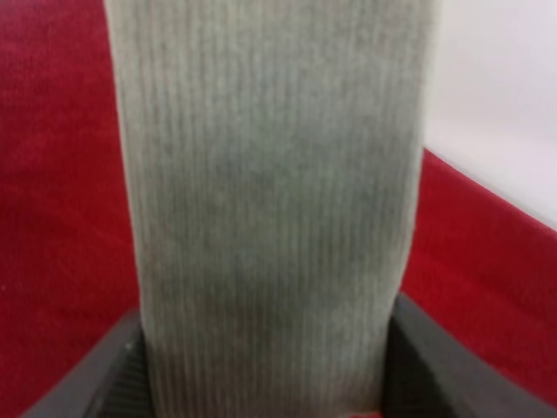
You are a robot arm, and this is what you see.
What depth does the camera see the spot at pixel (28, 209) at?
40.6 cm
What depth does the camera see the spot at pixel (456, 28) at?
41.8 cm
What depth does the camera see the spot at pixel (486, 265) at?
37.5 cm
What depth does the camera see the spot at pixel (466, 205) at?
39.3 cm
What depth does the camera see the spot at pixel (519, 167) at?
38.8 cm
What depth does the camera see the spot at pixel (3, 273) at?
37.3 cm
